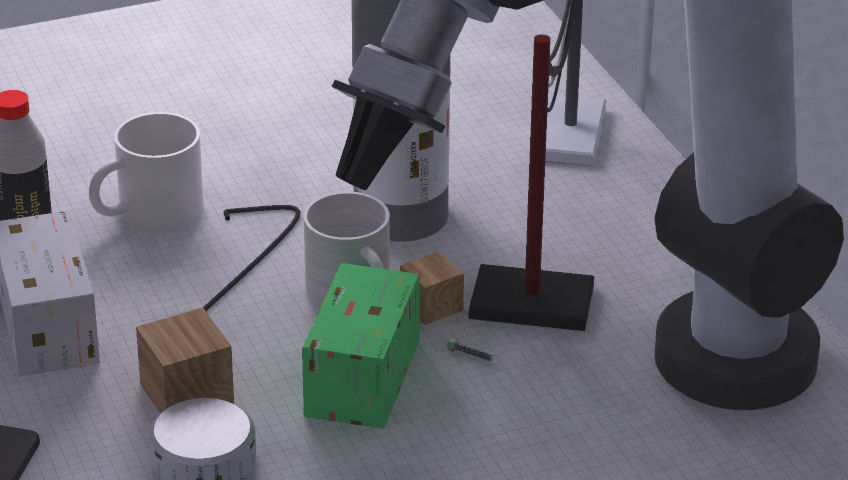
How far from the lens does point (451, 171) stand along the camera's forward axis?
234.2 cm

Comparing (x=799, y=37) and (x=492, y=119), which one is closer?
(x=492, y=119)

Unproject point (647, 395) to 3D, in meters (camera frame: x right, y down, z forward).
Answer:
(0.188, 0.131, 2.058)

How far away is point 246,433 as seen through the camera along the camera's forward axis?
1.958 metres

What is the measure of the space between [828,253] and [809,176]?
1484 millimetres

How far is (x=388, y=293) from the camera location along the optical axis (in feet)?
6.734

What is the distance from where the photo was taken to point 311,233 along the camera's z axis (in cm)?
212.2

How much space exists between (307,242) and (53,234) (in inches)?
8.67

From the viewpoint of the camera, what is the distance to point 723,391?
203.0cm

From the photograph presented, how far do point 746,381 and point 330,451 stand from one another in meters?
0.349

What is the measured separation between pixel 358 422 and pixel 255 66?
1.950 ft

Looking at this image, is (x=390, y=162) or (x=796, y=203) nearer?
(x=796, y=203)

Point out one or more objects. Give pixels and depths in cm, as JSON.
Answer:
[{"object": "block", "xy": [184, 360], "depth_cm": 199.6}, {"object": "mug", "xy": [343, 238], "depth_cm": 210.9}]

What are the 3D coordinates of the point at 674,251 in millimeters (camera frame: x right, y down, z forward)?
(208, 10, 2034)

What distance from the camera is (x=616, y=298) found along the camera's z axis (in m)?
2.173

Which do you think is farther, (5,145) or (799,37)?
(799,37)

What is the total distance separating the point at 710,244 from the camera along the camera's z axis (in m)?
1.981

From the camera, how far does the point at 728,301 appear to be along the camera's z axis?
79.30 inches
